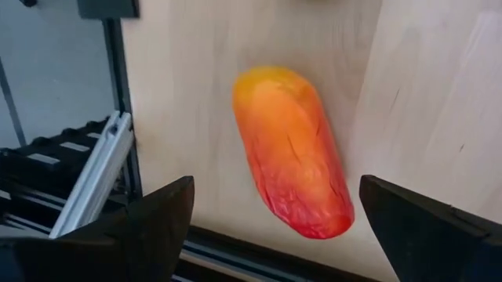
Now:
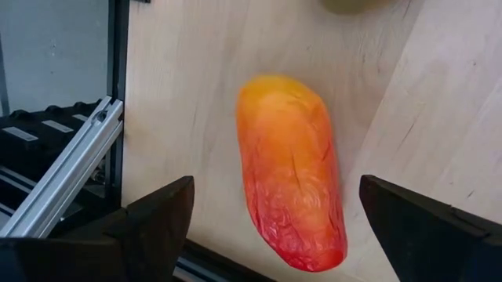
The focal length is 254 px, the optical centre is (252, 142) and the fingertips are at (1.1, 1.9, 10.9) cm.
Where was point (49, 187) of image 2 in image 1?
[78, 203]
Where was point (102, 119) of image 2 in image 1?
[114, 132]
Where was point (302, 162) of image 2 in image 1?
[298, 140]
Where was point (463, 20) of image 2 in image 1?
out of view
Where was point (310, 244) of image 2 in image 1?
[318, 213]
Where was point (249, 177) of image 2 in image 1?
[253, 162]
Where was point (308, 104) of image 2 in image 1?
[296, 88]
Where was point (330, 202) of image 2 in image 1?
[329, 172]
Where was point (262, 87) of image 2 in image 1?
[252, 79]
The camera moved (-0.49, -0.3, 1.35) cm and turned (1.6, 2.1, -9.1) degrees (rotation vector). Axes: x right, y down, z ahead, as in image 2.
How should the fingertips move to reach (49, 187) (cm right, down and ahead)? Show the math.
Same point in image 1: (78, 203)
Lens distortion: small
Corrected for the turn = (78, 203) rotated by (-1.6, -2.1, 9.1) degrees = (55, 182)
Shift in x = 55 - 49 = 6 px, too small to triangulate
Depth by eye ≈ 18.4 cm
Right of the camera ≈ -14.9 cm
Down from the camera ≈ 3.4 cm
From the fingertips = (right, down, depth) - fingertips = (-14.9, 3.4, 18.4) - (1.1, 1.9, 10.9) = (-16.0, 1.5, 7.5) cm
Between the fingers? no
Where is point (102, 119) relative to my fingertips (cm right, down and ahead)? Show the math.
Same point in image 1: (114, 132)
Lens distortion: small
Corrected for the turn = (114, 132) rotated by (-1.6, -2.1, 9.1) degrees = (105, 116)
Shift in x = 105 - 102 = 3 px, too small to triangulate
Depth by eye ≈ 20.9 cm
Right of the camera ≈ -12.5 cm
Down from the camera ≈ -1.9 cm
From the fingertips = (right, down, depth) - fingertips = (-12.5, -1.9, 20.9) - (1.1, 1.9, 10.9) = (-13.6, -3.8, 10.0) cm
Between the fingers? no
